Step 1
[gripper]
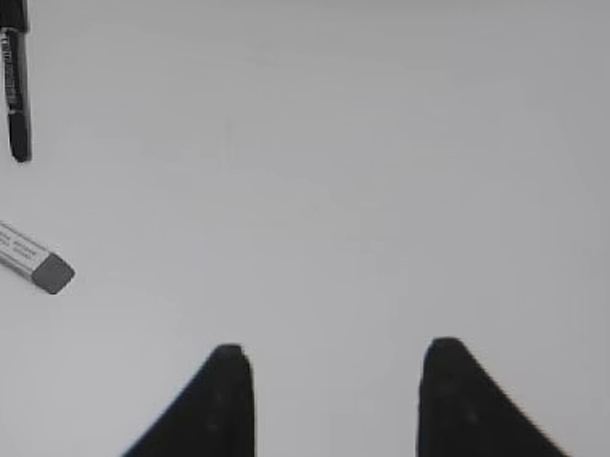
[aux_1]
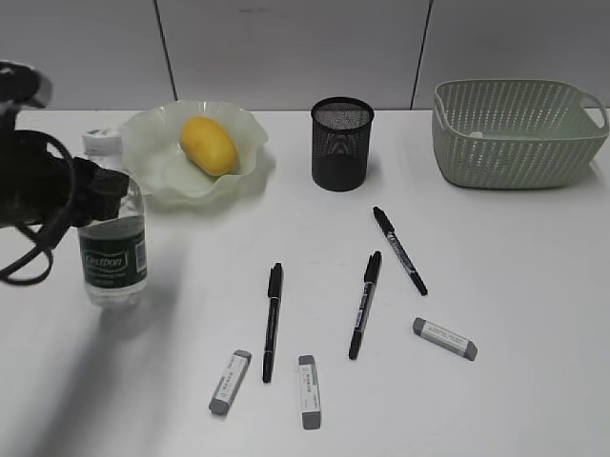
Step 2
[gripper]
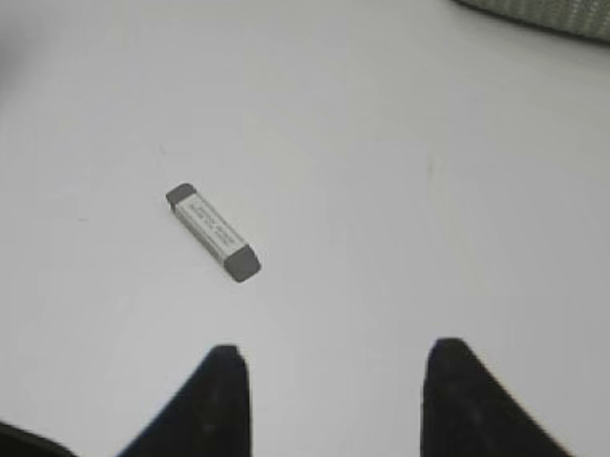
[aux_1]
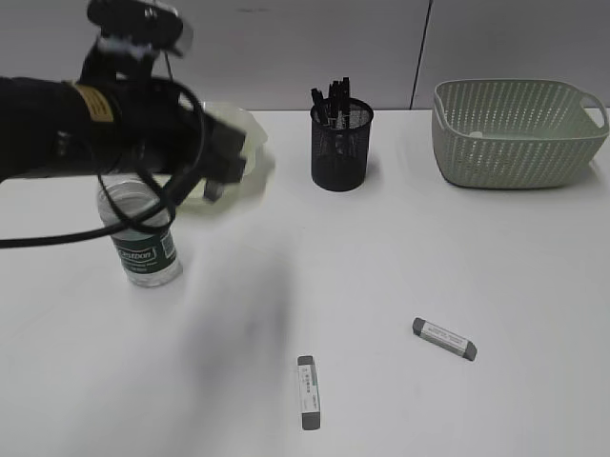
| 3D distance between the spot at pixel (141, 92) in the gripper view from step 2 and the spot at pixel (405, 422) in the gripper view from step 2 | 24 centimeters |
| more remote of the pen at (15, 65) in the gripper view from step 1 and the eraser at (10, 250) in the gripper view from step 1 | the pen |
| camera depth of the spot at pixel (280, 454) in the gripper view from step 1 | 32 centimeters |
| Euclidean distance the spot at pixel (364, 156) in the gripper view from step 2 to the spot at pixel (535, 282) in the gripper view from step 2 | 11 centimeters |
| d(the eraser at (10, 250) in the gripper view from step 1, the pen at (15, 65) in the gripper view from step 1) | 12 centimeters |
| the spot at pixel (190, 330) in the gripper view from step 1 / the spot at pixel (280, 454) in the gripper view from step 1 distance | 7 centimeters |
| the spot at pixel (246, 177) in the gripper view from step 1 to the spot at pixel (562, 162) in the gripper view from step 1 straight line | 16 centimeters |
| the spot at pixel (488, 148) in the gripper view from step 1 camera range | 41 centimeters |
